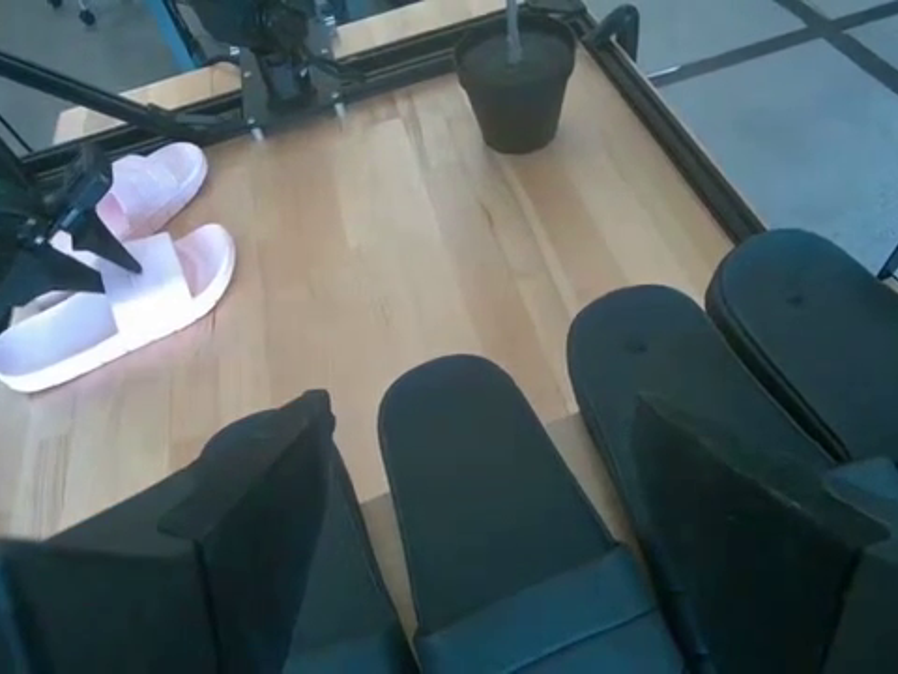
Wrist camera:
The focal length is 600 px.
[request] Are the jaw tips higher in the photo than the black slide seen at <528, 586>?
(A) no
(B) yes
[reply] B
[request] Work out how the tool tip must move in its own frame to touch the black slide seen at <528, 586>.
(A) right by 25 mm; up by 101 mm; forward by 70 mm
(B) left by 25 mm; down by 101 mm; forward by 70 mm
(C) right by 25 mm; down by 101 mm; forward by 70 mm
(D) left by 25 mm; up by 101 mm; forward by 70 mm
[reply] C
